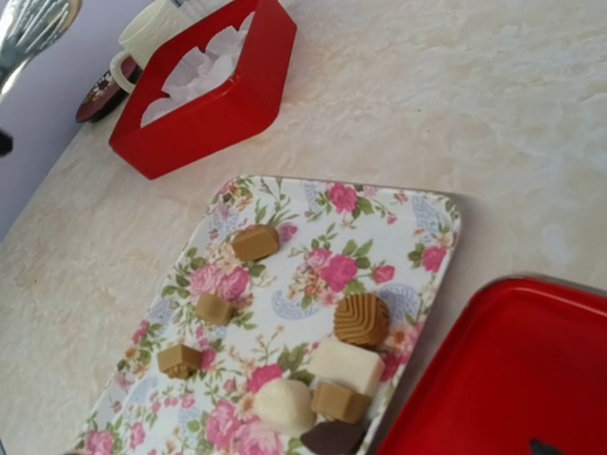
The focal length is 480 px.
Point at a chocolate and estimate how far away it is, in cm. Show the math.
Location: (361, 319)
Opposite edges: (334, 320), (389, 320)
Size in pixels = 389 - 334 = 55 px
True size ~ 2.9 cm
Depth = focal length * true size / size in pixels = 480 * 2.9 / 55 = 25.3 cm
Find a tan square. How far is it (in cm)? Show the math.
Location: (213, 310)
Opposite edges: (198, 302), (230, 318)
Size in pixels = sqrt((230 - 198)**2 + (318 - 302)**2) = 36 px
True size ~ 2.4 cm
Depth = focal length * true size / size in pixels = 480 * 2.4 / 36 = 32.0 cm
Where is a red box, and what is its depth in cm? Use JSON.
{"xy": [241, 108], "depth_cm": 41.7}
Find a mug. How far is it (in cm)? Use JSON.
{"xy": [161, 21], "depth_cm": 59.3}
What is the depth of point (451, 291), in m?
0.244
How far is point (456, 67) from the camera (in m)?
0.336
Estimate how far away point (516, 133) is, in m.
0.275
